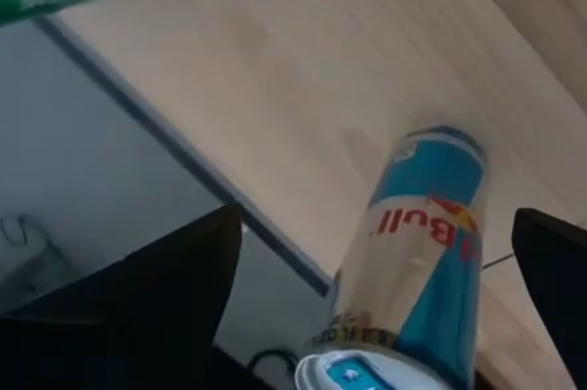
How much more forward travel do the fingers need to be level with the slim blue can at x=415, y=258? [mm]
Still 27 mm.
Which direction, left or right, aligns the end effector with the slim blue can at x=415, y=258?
It's right for the slim blue can at x=415, y=258.
